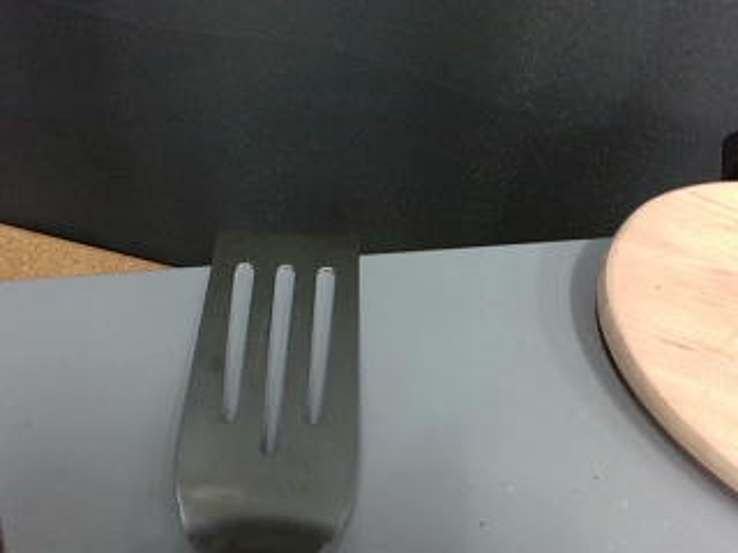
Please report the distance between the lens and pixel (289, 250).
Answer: Estimated at 8.0 inches.
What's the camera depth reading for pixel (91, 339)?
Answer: About 7.2 inches.
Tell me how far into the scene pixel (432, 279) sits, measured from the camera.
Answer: 8.1 inches.
